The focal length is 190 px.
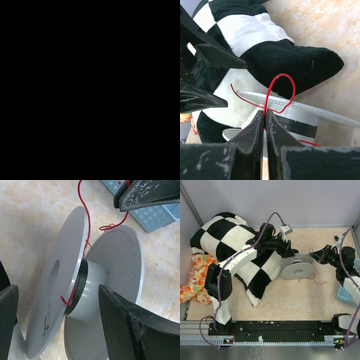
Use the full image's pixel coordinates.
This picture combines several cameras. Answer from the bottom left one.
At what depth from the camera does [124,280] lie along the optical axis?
207 millimetres

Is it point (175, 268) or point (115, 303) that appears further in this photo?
point (175, 268)

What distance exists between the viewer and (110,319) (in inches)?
4.68

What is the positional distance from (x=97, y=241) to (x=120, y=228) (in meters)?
0.072

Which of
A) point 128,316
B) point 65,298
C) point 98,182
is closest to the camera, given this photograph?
point 128,316

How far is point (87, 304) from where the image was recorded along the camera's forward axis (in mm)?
228

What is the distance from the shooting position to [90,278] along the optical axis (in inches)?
9.04

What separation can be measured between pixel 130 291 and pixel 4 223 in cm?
27.1

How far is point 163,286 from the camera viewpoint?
0.464 meters

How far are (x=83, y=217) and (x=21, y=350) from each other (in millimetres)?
167

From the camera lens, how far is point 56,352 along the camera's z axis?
32.5 cm

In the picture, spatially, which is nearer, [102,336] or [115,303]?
[115,303]

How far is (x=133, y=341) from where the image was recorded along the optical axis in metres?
0.086

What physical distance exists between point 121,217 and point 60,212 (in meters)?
0.153

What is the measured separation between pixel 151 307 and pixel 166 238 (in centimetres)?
18.5

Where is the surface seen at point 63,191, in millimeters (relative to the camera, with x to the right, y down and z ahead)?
(-60, -174, 411)

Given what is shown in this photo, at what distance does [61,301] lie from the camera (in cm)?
16.0

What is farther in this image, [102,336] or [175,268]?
[175,268]

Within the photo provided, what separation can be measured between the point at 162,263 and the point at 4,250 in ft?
1.180

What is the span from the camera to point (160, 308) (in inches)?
17.44

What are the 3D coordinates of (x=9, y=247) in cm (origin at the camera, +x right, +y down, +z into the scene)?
(-14.8, -4.2, 33.1)

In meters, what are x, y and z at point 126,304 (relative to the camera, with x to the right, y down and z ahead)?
(0.019, 0.019, 0.108)

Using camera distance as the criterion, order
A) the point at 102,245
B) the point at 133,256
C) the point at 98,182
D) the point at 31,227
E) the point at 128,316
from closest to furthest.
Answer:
the point at 128,316, the point at 133,256, the point at 102,245, the point at 31,227, the point at 98,182
